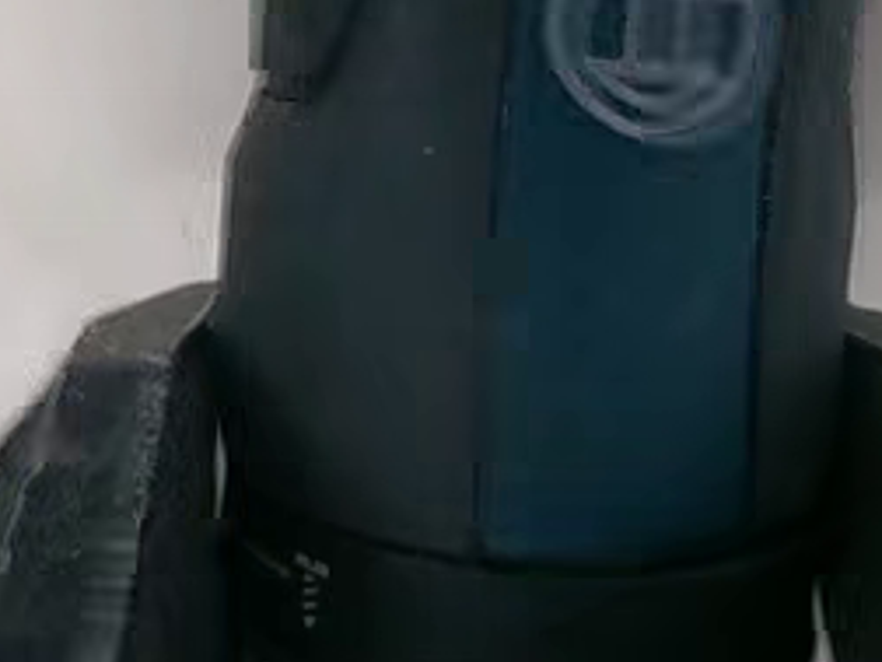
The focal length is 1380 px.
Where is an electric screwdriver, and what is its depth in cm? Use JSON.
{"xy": [530, 323], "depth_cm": 7.1}
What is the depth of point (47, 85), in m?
0.115
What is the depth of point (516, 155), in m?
0.069
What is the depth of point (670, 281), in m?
0.071
